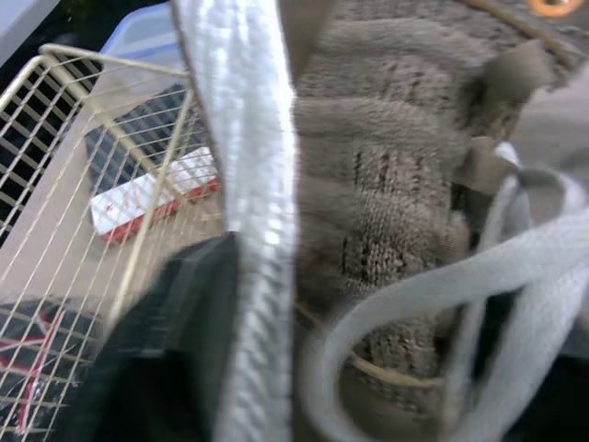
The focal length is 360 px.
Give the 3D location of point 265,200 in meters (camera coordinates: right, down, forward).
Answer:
(-0.009, -0.005, 0.096)

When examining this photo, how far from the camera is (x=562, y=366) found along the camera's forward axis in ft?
0.18

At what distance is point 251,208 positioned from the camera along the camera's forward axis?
3.86 inches

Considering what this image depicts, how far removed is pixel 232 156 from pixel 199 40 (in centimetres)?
3.8

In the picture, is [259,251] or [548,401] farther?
[259,251]

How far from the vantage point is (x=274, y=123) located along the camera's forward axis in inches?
3.77

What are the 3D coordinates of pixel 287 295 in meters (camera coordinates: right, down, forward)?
(-0.003, 0.019, 0.090)

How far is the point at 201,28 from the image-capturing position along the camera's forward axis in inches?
4.27

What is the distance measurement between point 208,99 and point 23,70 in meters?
0.18

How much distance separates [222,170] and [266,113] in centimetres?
2.1

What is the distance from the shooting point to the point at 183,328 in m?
0.06

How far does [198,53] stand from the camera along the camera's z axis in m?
0.11

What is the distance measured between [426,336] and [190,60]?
102mm

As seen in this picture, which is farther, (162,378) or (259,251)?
(259,251)

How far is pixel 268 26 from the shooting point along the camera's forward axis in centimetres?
9.7

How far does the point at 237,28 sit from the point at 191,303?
78 millimetres

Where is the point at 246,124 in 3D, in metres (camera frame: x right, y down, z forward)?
(-0.014, -0.026, 0.101)

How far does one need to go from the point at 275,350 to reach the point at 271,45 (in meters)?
0.08

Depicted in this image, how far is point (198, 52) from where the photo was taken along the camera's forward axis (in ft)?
0.36

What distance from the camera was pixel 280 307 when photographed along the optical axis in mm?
89
